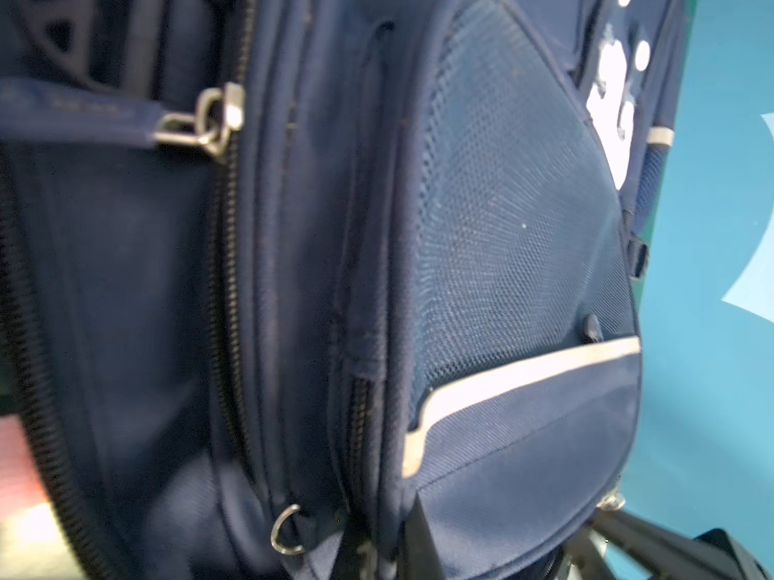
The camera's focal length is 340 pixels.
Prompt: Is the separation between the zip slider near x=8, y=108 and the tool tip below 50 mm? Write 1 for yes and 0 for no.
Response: 0

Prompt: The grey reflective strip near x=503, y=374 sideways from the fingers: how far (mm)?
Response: Just about 38 mm right.

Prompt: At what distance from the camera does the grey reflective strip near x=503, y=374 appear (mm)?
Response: Its depth is about 112 mm.

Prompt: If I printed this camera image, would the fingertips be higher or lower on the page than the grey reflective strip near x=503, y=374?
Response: The fingertips are lower in the camera image.

